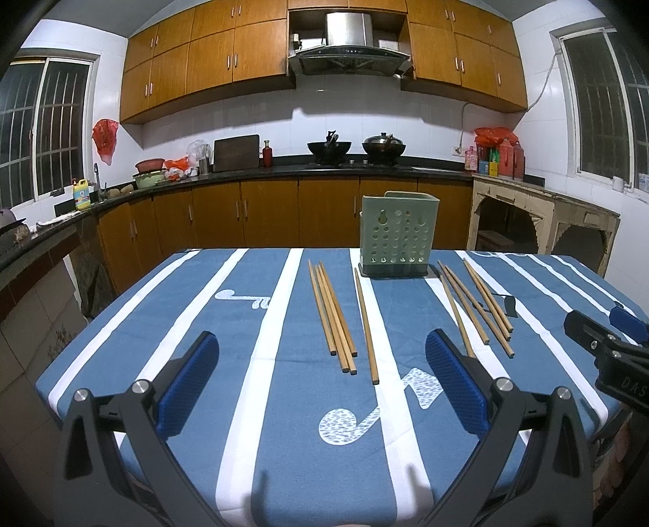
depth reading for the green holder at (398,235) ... 40.9 cm
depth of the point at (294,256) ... 53.1 cm
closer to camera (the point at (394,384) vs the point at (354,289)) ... the point at (394,384)
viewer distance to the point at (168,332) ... 28.7 cm
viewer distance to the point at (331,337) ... 29.0 cm
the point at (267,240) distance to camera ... 165.3 cm
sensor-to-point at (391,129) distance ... 181.5 cm
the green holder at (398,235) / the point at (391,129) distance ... 182.6 cm
